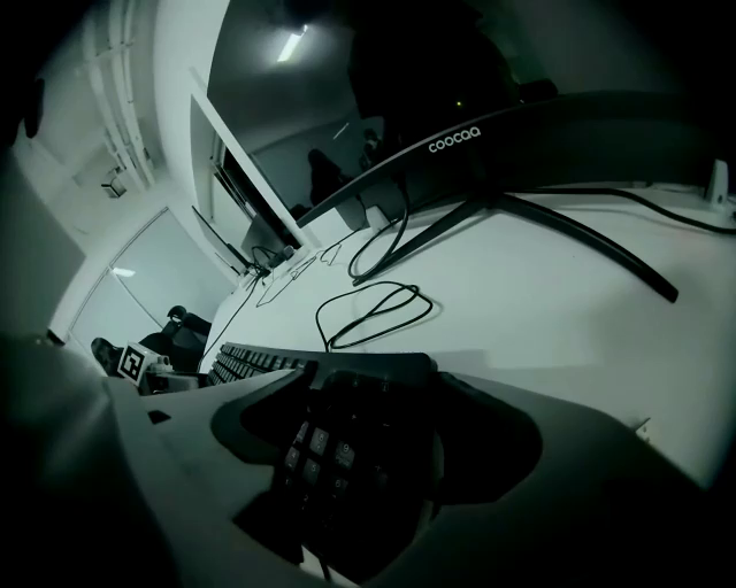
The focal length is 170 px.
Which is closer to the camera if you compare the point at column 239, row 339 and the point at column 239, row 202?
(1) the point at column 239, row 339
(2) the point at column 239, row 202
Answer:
1
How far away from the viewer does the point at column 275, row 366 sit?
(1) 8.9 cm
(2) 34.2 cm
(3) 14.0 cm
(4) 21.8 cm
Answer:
3
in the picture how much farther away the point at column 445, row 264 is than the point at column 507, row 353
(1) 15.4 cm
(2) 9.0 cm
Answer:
2
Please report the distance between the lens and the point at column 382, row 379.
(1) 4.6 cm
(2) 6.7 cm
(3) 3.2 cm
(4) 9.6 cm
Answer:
4
